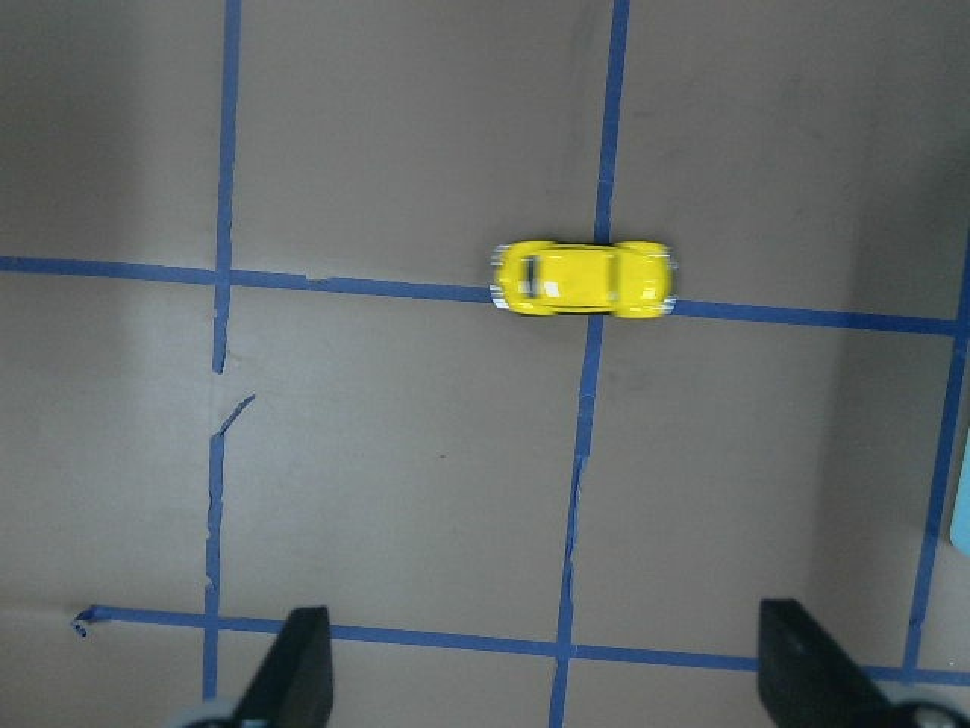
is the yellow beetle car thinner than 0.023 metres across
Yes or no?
no
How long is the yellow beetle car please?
0.112 metres
